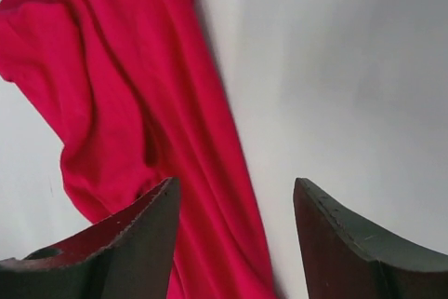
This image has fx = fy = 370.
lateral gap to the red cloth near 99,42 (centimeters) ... left: 10
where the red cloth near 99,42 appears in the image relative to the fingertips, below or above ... above
